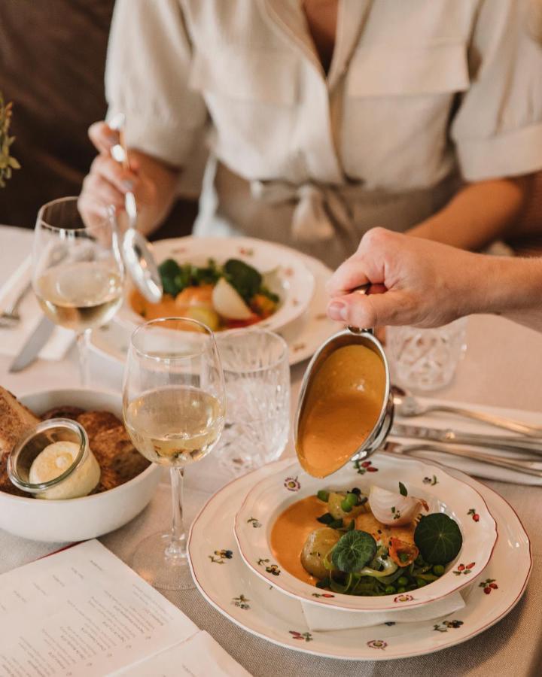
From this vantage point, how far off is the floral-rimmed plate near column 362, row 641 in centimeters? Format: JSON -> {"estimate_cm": 92.6}
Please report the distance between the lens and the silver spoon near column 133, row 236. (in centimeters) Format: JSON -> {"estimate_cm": 142.0}
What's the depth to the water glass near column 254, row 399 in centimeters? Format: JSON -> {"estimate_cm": 112.2}
